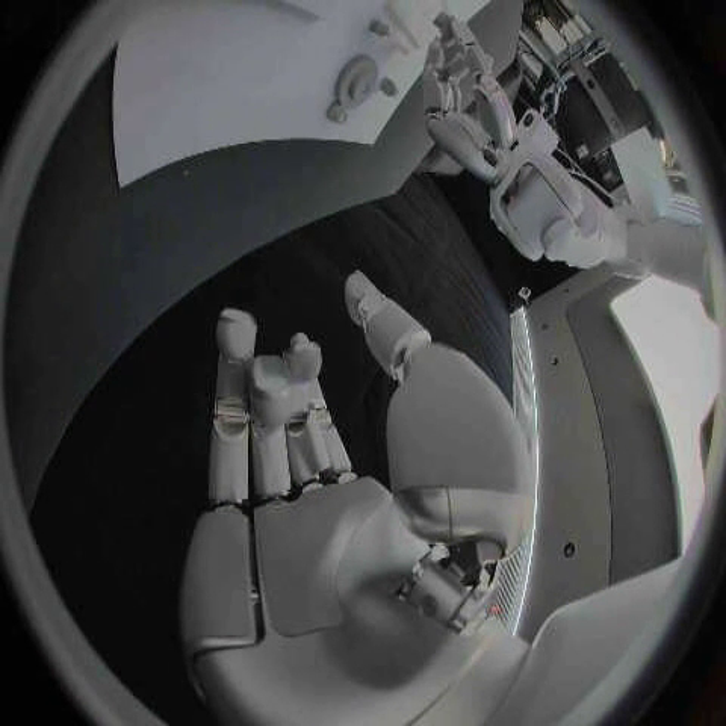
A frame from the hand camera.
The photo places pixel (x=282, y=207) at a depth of 11 in.
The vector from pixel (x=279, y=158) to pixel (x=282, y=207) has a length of 4 in.
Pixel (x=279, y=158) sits 8 in from the camera.
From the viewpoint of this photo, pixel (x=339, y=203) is 18 in away.
